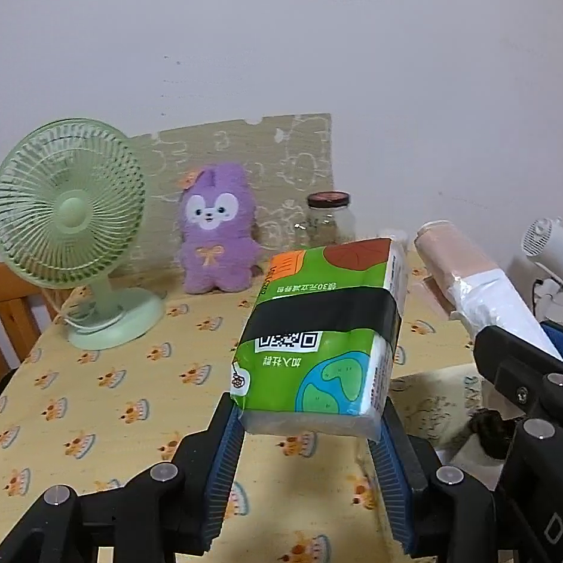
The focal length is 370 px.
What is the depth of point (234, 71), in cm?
55.4
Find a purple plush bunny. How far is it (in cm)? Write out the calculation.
Location: (217, 209)
Edge pixels: (181, 229), (252, 226)
Apparent size = √((252 - 181)² + (229 - 226)²) = 71 px
True size ≈ 12.3 cm
Depth = focal length × true size / apparent size = 370 × 12.3 / 71 = 64.1 cm
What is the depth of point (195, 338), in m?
0.51
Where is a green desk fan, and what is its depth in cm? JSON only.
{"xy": [67, 196], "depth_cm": 35.7}
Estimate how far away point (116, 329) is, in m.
0.51
